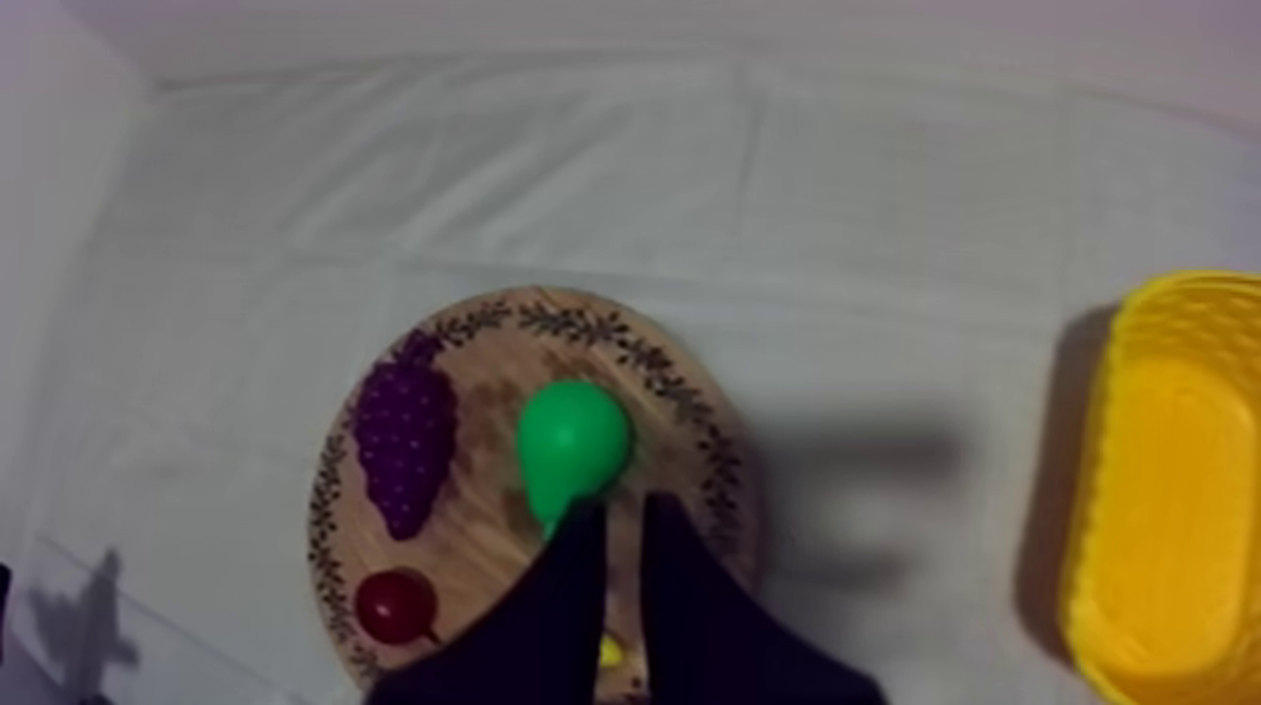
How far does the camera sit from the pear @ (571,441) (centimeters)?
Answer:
Its depth is about 38.9 centimeters.
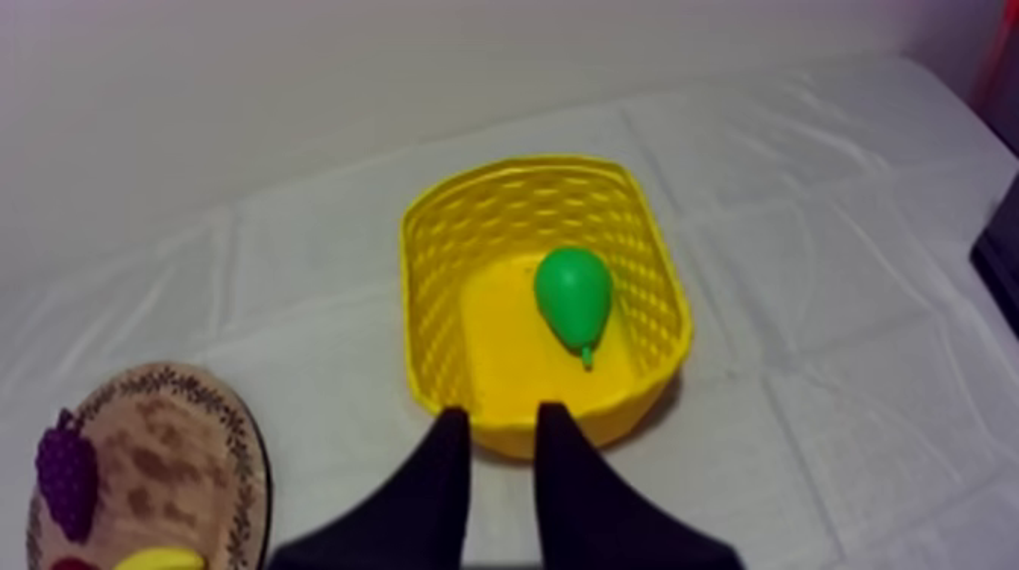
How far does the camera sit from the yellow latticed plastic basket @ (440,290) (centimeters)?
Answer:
Its depth is about 46.3 centimeters.
